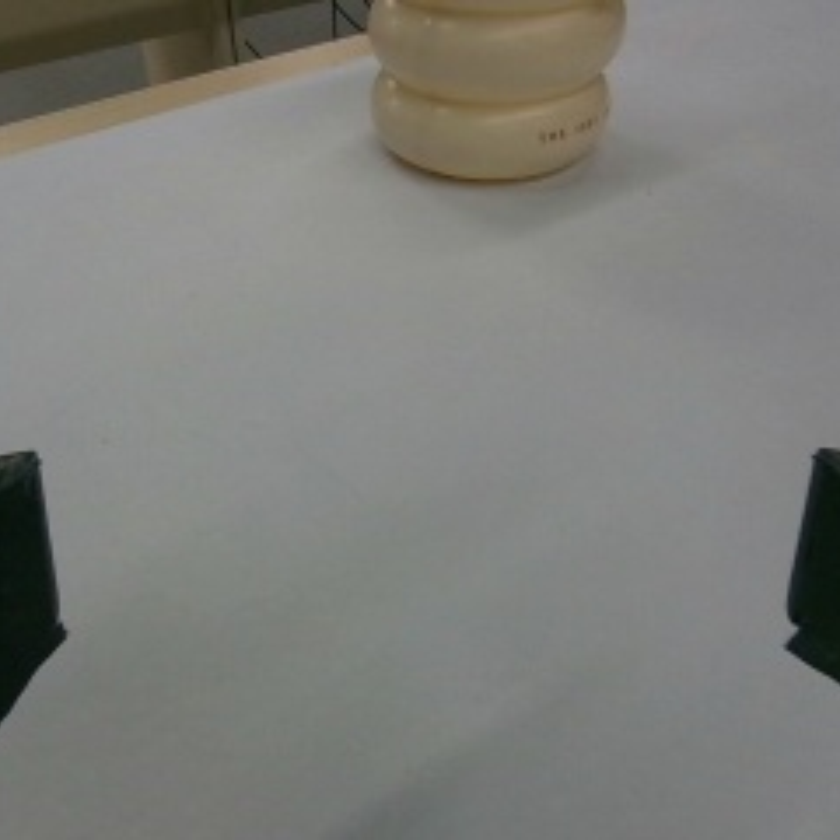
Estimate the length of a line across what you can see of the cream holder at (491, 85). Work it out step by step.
Real size ≈ 9.6 cm
Edge pixels: (376, 89), (607, 89)
Size in the image = 607 − 376 = 231 px
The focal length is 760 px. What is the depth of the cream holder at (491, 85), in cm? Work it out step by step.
Distance from the camera = focal length × real size / size in the image = 760 × 9.6 / 231 = 31.6 cm
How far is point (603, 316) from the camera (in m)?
0.26
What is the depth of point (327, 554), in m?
0.19
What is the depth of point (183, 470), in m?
0.21
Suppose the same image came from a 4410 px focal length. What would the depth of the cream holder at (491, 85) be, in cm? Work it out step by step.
Distance from the camera = focal length × real size / size in the image = 4410 × 9.6 / 231 = 183.3 cm
